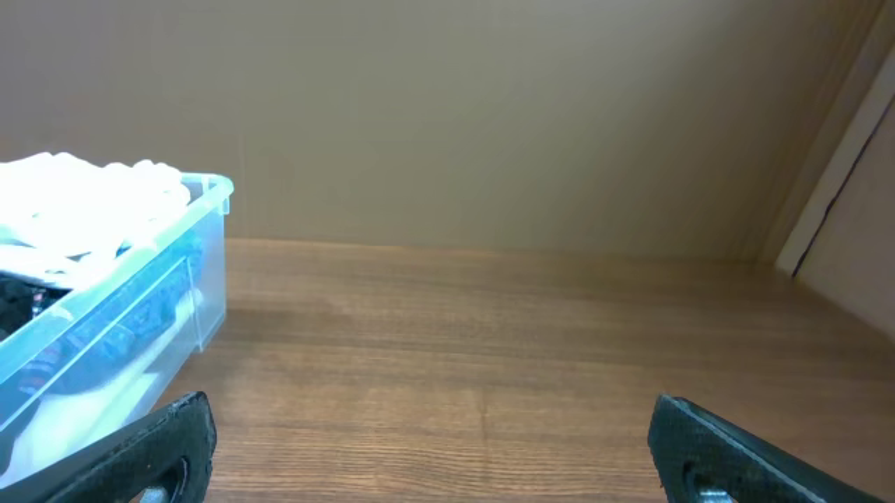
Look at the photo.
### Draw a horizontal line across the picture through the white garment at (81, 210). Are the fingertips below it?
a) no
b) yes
b

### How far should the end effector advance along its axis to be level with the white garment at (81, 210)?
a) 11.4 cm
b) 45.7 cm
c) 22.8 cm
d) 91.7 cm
c

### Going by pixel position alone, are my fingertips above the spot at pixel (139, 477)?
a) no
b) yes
b

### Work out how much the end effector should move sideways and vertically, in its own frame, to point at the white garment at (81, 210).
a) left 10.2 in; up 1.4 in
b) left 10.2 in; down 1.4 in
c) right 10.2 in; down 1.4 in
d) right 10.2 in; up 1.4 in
b

